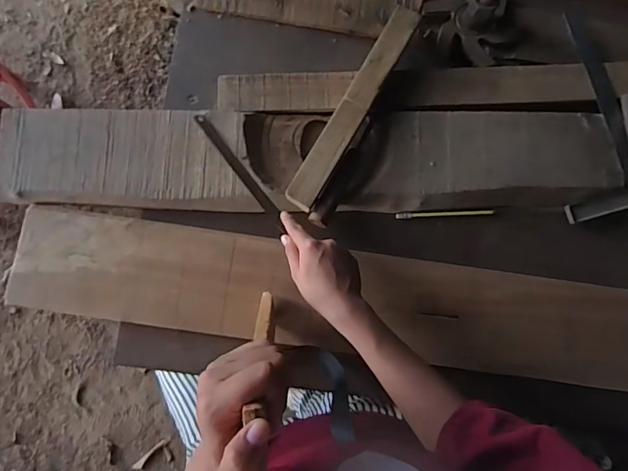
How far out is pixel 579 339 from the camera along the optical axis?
1.883 feet

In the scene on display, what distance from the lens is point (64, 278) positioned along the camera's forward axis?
0.56 metres

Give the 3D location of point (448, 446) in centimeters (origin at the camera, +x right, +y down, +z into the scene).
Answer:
(12.3, 19.4, 40.1)

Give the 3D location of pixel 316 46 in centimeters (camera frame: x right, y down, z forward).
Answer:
(0.4, -27.9, 64.1)

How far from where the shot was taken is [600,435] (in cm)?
137.5

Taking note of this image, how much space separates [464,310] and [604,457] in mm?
1168

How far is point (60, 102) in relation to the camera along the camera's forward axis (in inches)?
56.56

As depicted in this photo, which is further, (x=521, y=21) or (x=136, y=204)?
(x=521, y=21)

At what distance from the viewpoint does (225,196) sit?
23.00 inches

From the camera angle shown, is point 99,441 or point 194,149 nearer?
point 194,149

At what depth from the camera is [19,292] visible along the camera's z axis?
558mm

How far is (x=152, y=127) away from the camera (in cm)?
59.0

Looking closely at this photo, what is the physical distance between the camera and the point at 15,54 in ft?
4.73

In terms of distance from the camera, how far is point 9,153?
0.58 meters

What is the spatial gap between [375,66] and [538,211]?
12.03 inches

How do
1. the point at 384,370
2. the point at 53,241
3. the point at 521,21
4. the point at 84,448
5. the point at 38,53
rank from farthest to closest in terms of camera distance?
1. the point at 38,53
2. the point at 84,448
3. the point at 521,21
4. the point at 53,241
5. the point at 384,370

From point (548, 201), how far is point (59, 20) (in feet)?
5.34

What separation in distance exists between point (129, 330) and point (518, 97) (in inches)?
24.59

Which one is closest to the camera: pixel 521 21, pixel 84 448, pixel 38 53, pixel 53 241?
pixel 53 241

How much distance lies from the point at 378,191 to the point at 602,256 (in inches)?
13.17

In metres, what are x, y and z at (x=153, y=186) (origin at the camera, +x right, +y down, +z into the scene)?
(-0.215, -0.066, 0.583)

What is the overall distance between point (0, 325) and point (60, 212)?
39.00 inches
